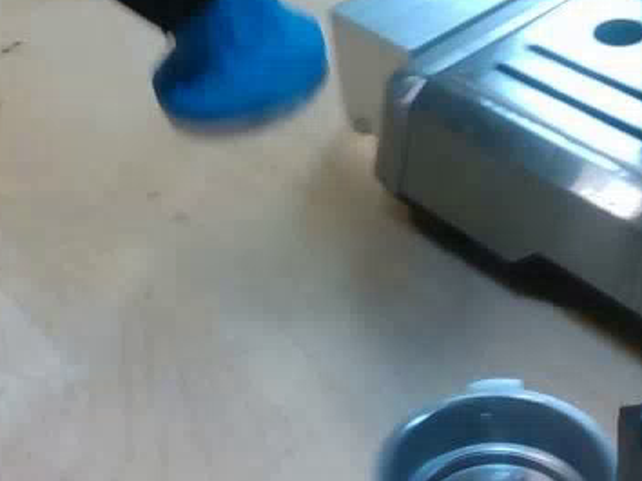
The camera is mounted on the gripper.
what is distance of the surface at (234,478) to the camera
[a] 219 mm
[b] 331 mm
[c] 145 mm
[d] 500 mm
b
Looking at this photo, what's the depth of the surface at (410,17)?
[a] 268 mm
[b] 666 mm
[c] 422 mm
c
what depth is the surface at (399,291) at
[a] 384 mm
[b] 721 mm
a
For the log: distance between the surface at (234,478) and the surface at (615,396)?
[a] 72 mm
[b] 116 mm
b
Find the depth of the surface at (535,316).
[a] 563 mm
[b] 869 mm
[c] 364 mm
c
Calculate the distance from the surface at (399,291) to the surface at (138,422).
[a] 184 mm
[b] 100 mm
b
